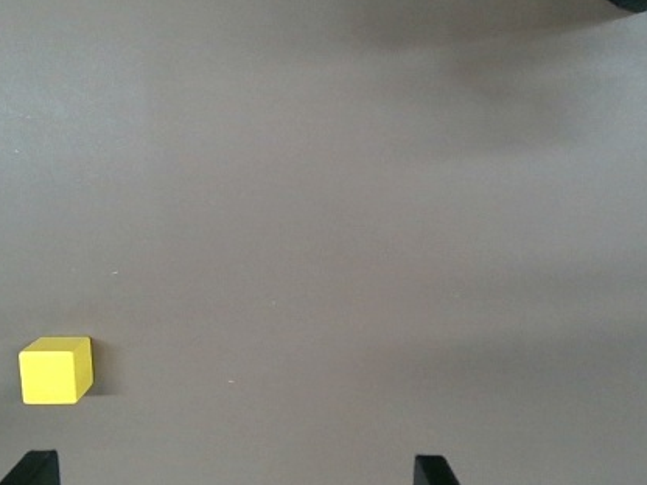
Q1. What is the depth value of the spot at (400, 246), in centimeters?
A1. 57.0 centimeters

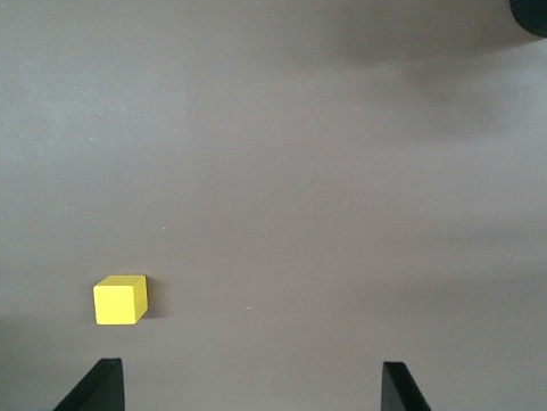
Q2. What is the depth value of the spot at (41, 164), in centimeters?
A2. 57.1 centimeters

